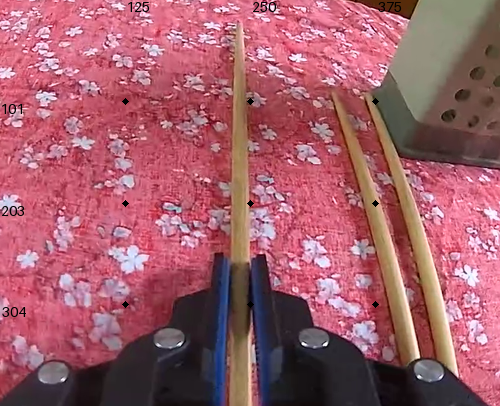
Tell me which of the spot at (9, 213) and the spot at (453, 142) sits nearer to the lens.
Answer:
spot at (9, 213)
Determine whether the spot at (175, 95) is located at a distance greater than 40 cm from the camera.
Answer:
No
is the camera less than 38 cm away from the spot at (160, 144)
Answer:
Yes
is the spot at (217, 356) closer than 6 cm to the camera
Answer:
No
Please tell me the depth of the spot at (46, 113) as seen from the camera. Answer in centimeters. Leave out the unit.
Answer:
16.2
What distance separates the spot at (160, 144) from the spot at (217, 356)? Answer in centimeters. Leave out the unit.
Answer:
11.1
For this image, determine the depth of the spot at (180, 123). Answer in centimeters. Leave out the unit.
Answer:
17.5
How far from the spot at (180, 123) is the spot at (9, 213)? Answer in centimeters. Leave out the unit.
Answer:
9.0
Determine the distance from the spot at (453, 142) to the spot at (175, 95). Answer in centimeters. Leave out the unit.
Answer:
15.8
